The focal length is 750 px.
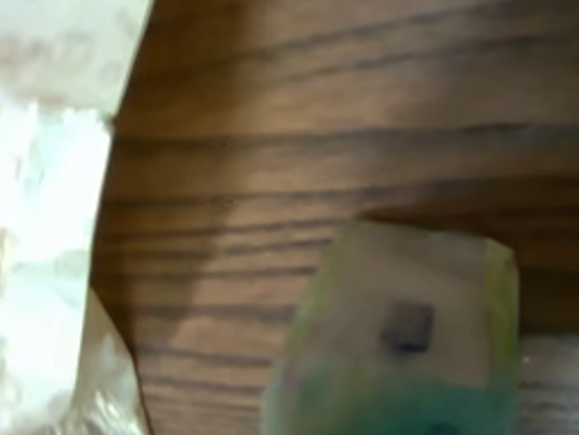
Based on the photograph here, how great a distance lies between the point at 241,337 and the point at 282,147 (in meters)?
0.037

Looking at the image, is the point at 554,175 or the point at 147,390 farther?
the point at 147,390

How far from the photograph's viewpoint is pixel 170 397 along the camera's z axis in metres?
0.149

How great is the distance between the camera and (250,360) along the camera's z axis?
138 millimetres

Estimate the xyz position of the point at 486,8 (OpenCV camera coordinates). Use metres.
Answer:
(0.028, -0.030, 0.102)

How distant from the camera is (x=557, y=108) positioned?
0.101 meters

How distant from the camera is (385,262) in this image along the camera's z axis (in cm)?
10.2

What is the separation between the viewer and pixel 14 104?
0.315 ft

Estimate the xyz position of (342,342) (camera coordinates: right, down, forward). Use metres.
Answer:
(0.006, 0.013, 0.080)

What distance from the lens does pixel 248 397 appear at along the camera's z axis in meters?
0.141

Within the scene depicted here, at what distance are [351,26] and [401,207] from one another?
2.9cm

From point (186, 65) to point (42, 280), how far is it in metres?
0.045

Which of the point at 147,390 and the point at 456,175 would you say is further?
the point at 147,390

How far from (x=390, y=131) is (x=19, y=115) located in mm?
51

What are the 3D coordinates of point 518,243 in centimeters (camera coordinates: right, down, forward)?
(3.5, 0.4, 10.9)

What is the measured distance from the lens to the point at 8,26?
0.321ft

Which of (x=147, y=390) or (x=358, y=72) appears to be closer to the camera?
(x=358, y=72)

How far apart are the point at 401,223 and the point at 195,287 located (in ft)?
0.140

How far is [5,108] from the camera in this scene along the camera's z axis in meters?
0.096

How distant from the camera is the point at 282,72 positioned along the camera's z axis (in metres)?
0.119

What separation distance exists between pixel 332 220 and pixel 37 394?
0.166 feet
